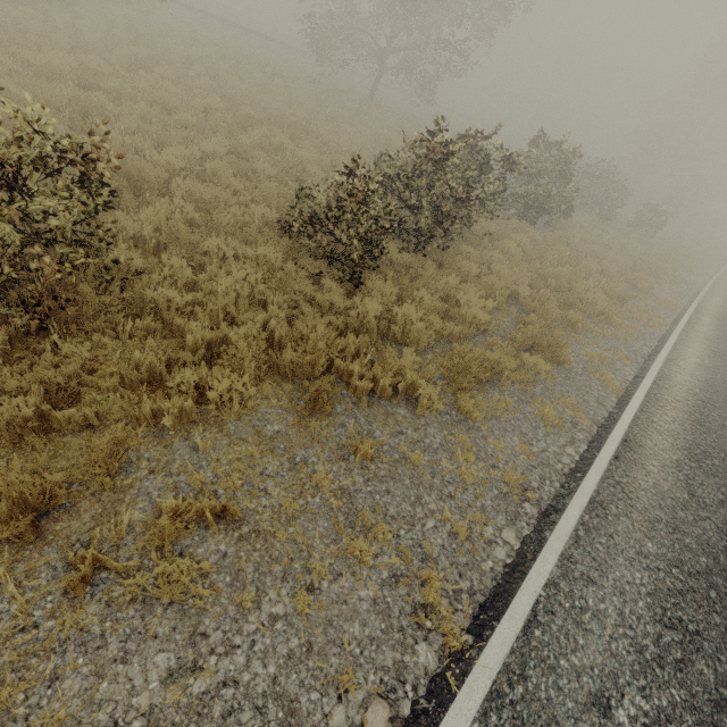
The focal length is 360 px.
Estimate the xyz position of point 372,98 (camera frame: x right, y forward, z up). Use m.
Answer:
(0.66, 28.12, 20.52)

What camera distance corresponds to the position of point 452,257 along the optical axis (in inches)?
390

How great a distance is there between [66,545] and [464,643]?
3447mm

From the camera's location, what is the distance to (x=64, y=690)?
92.0 inches

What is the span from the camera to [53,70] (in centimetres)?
930

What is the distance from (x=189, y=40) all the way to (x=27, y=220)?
23.3 metres

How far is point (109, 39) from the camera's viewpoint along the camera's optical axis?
533 inches

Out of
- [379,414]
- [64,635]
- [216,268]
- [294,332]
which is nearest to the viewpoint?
[64,635]

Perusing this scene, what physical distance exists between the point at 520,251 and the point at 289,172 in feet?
27.1

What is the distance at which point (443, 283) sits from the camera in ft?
26.5

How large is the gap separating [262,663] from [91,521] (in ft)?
5.93

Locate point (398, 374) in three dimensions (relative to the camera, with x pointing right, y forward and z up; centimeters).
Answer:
(52, 544, -16)

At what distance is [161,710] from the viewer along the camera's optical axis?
2416 mm

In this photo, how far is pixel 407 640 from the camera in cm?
319

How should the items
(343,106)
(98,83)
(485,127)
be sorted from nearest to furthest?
(98,83) < (343,106) < (485,127)

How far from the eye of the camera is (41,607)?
2.57m

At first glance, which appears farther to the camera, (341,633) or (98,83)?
(98,83)

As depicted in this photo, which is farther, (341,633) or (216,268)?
(216,268)

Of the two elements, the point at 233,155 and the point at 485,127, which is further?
the point at 485,127

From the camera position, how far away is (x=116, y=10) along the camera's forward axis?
732 inches

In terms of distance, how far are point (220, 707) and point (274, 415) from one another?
103 inches

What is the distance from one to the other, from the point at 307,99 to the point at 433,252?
17680 mm

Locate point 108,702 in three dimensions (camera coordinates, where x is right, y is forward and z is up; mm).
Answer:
(-1658, 2363, -2204)
